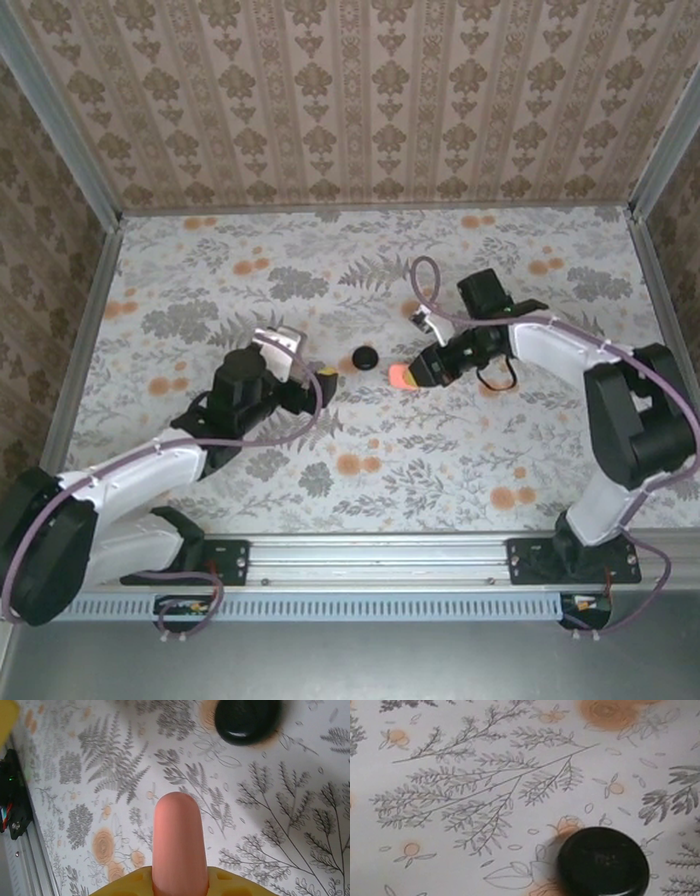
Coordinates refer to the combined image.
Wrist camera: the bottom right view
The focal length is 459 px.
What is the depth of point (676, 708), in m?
0.35
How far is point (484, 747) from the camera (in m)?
0.31
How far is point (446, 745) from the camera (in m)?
0.31
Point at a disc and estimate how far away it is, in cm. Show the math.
Position in the image: (603, 869)
Edge pixels: (557, 870), (648, 870)
Size in the image = 648 - 557 = 91 px
True size ≈ 4.7 cm
Depth = focal length × true size / size in the image = 459 × 4.7 / 91 = 23.7 cm
